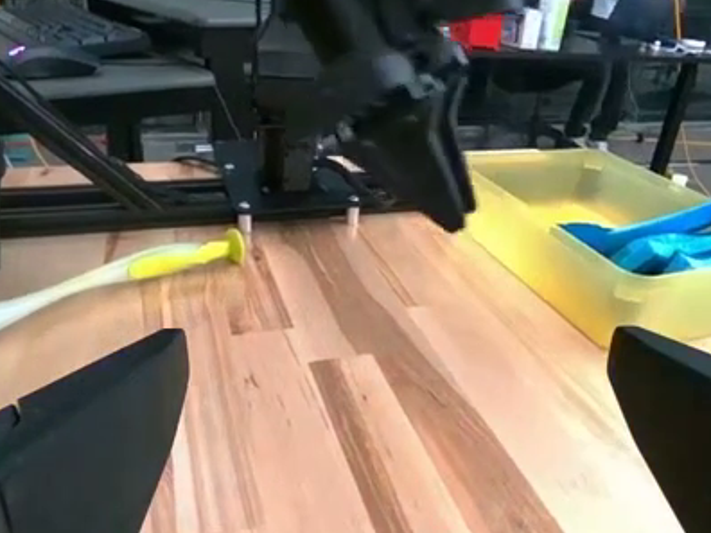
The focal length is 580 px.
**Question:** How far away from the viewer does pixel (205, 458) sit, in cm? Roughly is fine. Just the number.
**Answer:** 31

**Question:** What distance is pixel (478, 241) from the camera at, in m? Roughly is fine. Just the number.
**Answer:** 0.56

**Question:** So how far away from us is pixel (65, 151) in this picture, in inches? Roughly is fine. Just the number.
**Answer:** 19

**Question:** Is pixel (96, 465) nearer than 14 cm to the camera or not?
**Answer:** Yep

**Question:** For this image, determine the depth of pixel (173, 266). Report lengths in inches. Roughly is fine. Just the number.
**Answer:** 18

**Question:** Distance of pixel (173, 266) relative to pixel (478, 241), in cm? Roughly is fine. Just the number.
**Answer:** 28

